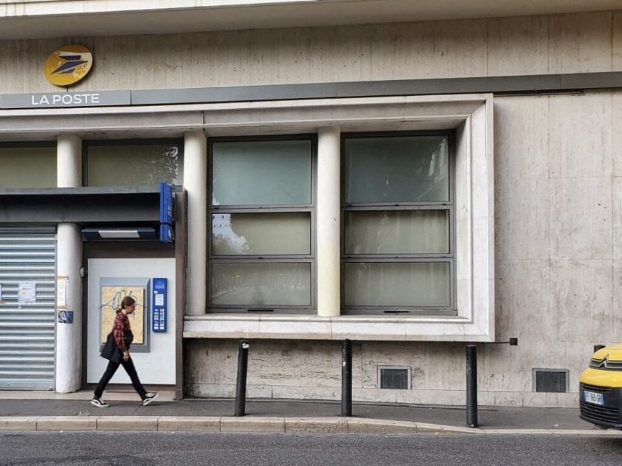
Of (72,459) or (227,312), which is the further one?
(227,312)

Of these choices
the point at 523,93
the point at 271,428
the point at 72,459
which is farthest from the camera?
the point at 523,93

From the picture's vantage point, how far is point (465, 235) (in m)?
7.59

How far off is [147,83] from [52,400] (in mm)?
5340

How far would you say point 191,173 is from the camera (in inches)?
311

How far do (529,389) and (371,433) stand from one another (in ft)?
9.45

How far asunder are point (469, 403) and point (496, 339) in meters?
1.61

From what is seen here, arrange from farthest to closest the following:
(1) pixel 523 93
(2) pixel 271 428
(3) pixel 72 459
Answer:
(1) pixel 523 93 > (2) pixel 271 428 > (3) pixel 72 459

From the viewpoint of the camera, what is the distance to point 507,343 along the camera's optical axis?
7.29 metres

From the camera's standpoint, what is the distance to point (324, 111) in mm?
7562

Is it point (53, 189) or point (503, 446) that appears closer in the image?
point (503, 446)

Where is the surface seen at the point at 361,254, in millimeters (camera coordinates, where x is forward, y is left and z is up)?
(8102, -882, -365)

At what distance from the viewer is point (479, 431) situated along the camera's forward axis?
5.98 metres

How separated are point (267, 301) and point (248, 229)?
1319mm

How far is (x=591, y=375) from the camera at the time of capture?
5.28 meters

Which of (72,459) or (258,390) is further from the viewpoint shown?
(258,390)

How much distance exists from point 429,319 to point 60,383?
20.2ft

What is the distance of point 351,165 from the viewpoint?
8.18m

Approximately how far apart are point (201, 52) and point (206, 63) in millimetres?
205

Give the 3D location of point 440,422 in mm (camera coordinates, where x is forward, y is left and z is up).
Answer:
(6340, -1763, -2573)

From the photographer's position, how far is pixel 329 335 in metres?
7.34

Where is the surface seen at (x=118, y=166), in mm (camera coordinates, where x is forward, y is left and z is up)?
(8430, 3467, 1199)

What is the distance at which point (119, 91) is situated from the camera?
25.6ft
